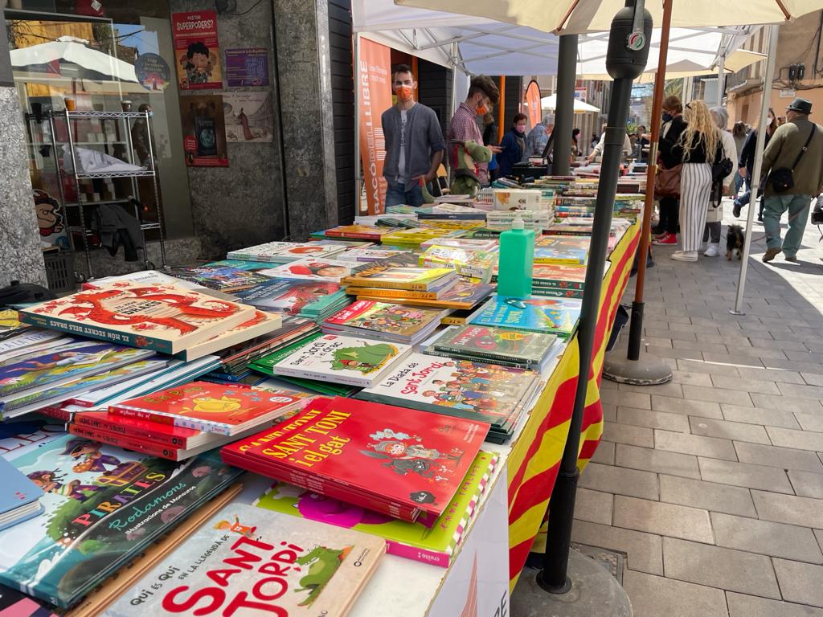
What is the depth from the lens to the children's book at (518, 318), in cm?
181.7
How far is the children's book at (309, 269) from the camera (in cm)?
224.8
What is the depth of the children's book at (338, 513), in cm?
89.2
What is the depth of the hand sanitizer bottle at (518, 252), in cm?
198.4
